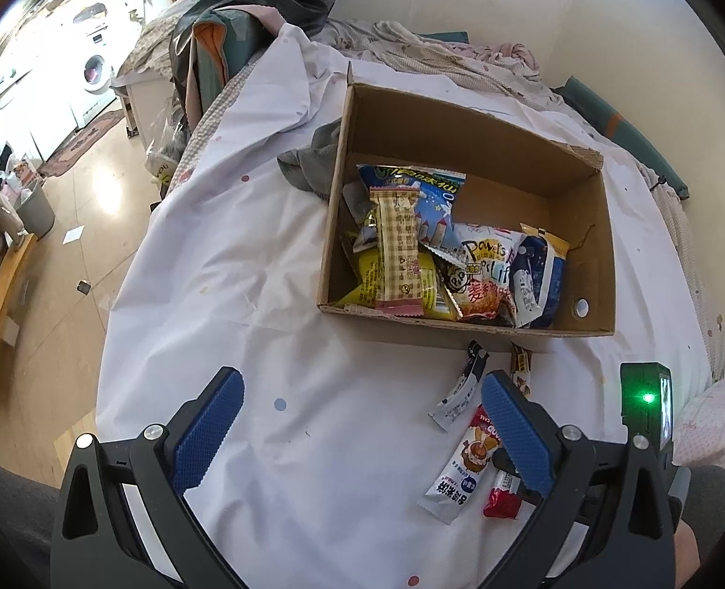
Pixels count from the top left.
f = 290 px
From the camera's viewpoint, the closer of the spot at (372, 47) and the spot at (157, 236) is the spot at (157, 236).
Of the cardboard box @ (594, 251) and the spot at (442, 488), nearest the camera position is the spot at (442, 488).
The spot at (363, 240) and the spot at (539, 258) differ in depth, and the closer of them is the spot at (363, 240).
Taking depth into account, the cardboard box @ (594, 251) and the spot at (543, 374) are 5.7 in apart.
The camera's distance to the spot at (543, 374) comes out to 10.2 in.
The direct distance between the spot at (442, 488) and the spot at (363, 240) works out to 8.0 in.
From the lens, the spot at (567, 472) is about 1.9 in away.
